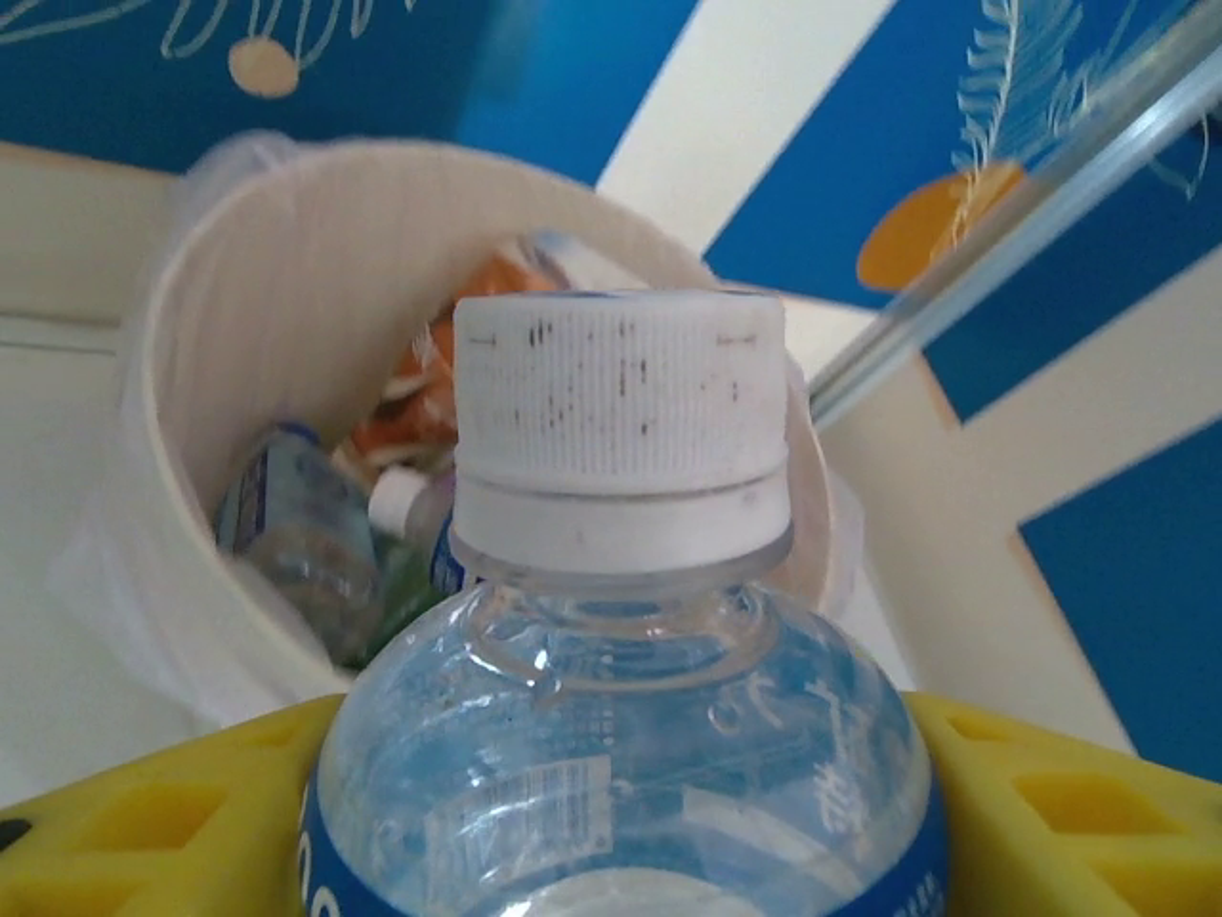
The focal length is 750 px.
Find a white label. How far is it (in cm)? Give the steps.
Position in the image: (537, 820)
Opposite edges: (425, 860), (609, 796)
Size in the image = √((609 - 425)² + (860 - 796)²) = 195 px
Real size ≈ 1.4 cm
Depth = focal length · real size / size in the image = 750 · 1.4 / 195 = 5.4 cm
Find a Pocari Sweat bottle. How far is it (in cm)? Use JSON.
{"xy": [625, 730], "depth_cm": 5.7}
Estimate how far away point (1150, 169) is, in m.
0.607
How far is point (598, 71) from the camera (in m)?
0.472
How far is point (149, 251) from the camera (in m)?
0.501
